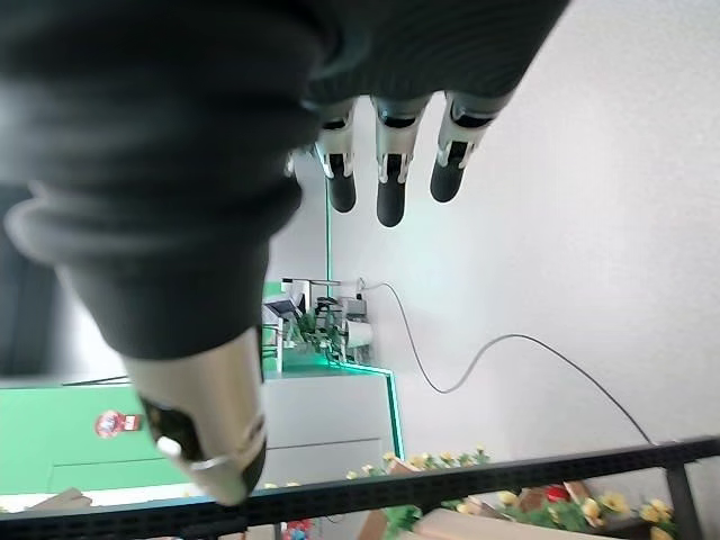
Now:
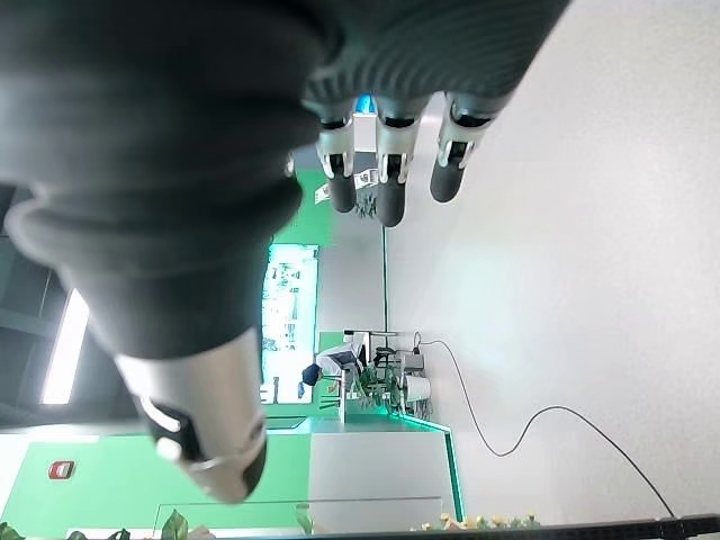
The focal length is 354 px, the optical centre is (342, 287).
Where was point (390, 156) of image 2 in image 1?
on the gripper
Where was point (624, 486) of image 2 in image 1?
[586, 411]
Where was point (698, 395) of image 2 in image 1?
[689, 302]
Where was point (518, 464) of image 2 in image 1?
[462, 399]
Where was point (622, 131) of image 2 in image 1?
[619, 1]
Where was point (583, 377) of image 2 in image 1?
[545, 300]
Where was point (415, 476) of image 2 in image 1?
[354, 419]
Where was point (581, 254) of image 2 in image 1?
[555, 161]
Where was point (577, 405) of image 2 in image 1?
[536, 331]
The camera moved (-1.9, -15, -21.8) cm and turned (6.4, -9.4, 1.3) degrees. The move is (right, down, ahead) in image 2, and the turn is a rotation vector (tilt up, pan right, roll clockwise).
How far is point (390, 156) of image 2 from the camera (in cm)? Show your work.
Match in image 1: it moves with the camera, so can't triangulate
Depth ≈ 15.8 cm
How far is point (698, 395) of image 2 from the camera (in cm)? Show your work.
Match in image 1: (689, 302)
Lens distortion: small
Without the rotation = (689, 302) rotated by (-6.4, 9.4, -1.3) degrees = (832, 339)
Parallax in x = 832 - 698 = 134 px
Pixels from centre = 832 - 342 = 490 px
Depth = (focal length * move right - pixels from centre * move ahead) / parallax = (354 * (-1.9) - 490 * (-21.8)) / 134 = (-672.6 - (-10682)) / 134 = 10009.4 / 134 = 74.7 cm
